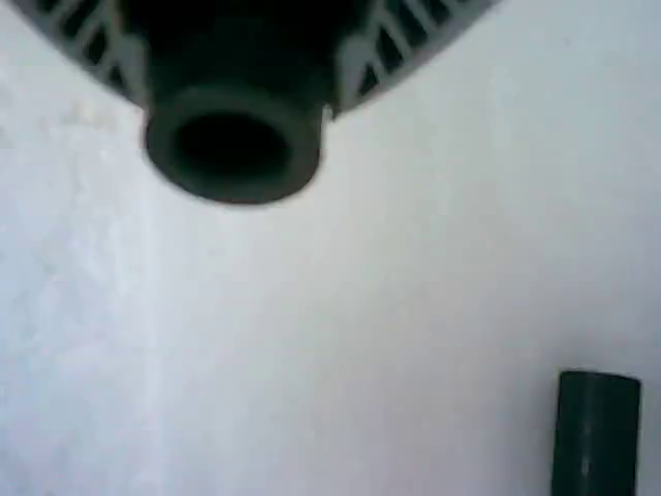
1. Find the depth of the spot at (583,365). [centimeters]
Looks like 22 cm.
